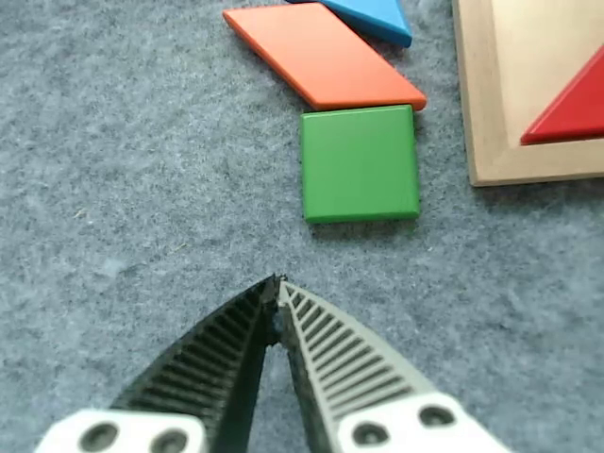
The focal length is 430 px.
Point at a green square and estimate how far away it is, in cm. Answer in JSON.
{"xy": [360, 162], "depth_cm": 13.0}
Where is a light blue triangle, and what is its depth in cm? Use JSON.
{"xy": [378, 18], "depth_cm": 13.5}
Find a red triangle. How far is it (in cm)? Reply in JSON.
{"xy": [573, 117], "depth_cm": 12.3}
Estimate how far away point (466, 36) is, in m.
0.132
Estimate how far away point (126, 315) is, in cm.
14.6
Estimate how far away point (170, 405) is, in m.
0.083
